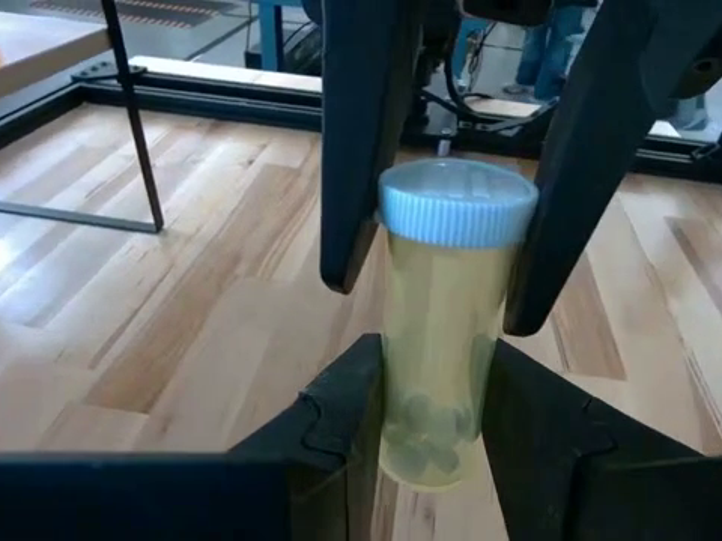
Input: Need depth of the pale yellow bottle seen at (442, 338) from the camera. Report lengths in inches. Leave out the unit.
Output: 3.3
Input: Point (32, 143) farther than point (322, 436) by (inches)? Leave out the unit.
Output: 17.3
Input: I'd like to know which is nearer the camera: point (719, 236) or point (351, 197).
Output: point (351, 197)
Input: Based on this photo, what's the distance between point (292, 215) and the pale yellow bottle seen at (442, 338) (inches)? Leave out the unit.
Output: 13.7
